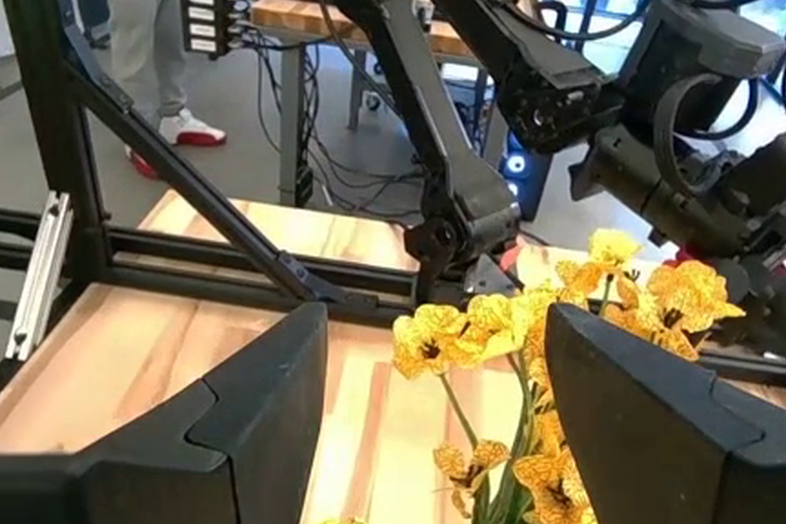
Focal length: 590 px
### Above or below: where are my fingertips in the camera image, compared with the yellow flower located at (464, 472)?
above

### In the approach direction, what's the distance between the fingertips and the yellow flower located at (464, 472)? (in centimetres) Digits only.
7.2

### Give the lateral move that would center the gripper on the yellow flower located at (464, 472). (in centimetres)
right by 1.4

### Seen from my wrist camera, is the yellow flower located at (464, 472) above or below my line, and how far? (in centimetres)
down by 9.9

